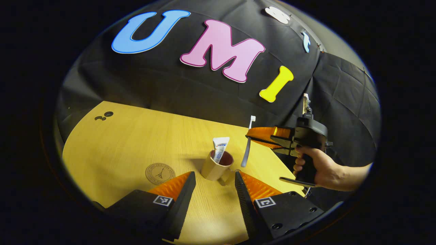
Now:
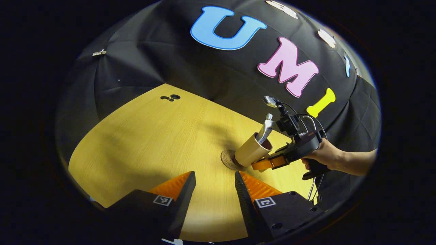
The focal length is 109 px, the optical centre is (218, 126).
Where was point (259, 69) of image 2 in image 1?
[182, 60]
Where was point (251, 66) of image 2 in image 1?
[173, 60]
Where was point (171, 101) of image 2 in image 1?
[104, 120]
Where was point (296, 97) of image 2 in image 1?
[240, 82]
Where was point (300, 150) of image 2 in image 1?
moved
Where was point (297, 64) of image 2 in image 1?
[233, 44]
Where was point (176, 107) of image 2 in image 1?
[108, 126]
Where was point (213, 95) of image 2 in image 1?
[147, 102]
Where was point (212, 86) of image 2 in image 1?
[141, 93]
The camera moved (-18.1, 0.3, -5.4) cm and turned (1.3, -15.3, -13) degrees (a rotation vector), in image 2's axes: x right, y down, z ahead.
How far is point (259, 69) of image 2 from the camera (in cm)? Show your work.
Match in image 1: (182, 60)
Lens distortion: too large to triangulate
Estimated depth ≈ 45.9 cm
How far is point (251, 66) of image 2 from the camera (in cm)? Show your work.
Match in image 1: (173, 60)
Lens distortion: too large to triangulate
Estimated depth ≈ 45.7 cm
